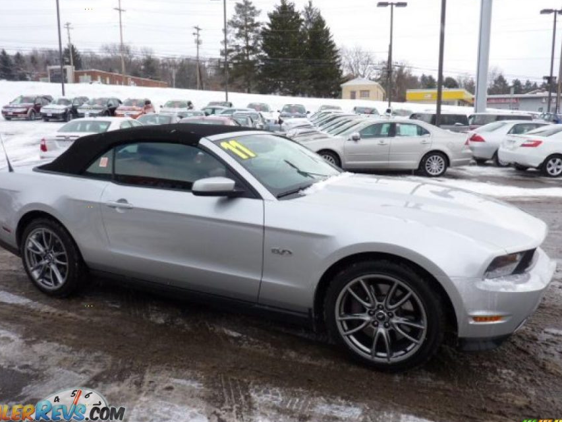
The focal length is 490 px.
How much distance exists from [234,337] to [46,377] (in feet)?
4.29

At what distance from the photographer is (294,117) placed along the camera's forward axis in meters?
30.9

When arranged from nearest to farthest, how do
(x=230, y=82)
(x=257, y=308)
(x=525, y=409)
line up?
(x=525, y=409), (x=257, y=308), (x=230, y=82)

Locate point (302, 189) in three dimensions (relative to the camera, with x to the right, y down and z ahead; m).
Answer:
(0.16, -0.17, 3.77)

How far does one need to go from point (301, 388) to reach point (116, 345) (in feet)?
4.79

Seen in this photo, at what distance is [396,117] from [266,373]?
39.1 feet

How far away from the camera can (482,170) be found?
14636 mm

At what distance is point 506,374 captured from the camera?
3245 millimetres

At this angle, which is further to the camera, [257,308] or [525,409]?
[257,308]

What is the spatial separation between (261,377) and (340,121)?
15.7 metres

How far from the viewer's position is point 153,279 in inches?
154

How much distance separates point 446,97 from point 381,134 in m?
68.6

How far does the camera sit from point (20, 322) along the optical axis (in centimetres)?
395

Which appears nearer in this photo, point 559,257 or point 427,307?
point 427,307

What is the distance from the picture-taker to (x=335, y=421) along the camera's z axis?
2.73 m

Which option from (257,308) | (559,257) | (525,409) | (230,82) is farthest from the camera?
(230,82)

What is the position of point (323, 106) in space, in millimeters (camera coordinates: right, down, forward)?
(3551, -8823, 41320)

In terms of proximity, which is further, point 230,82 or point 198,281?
point 230,82

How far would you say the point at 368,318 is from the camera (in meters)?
3.21

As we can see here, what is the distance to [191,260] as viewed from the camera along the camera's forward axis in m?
3.67

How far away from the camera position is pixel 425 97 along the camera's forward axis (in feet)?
250

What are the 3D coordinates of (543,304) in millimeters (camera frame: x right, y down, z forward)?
(2326, 828, 4382)

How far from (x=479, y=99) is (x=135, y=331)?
30.8 metres
